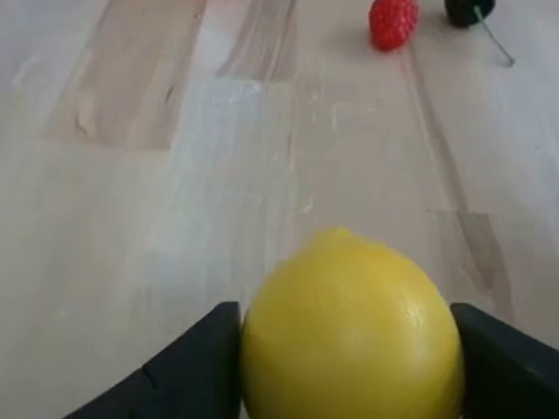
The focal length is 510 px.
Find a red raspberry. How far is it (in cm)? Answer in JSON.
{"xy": [394, 16], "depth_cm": 22.7}
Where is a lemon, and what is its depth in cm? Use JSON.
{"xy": [352, 367], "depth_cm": 8.4}
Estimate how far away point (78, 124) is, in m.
0.175
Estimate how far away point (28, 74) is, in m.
0.189
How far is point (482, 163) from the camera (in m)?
0.193
